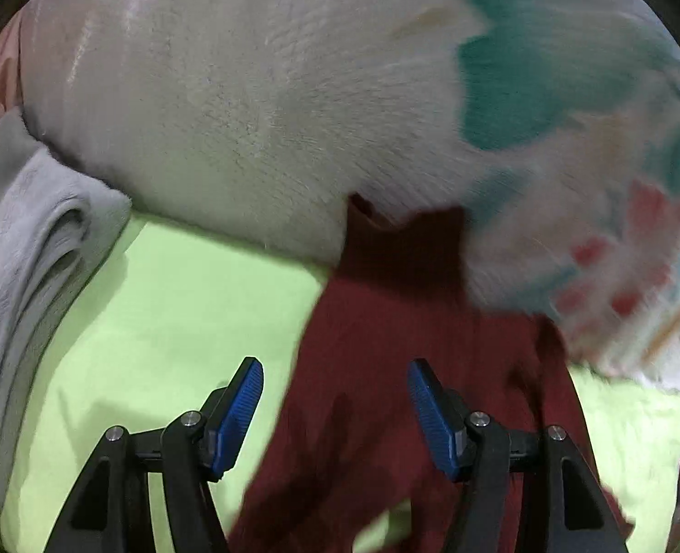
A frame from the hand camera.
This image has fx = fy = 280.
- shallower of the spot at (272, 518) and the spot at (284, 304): The spot at (272, 518)
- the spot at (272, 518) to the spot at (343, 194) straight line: 198 mm
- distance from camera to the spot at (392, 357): 180 mm
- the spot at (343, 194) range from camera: 154 mm
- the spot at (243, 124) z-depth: 151 mm
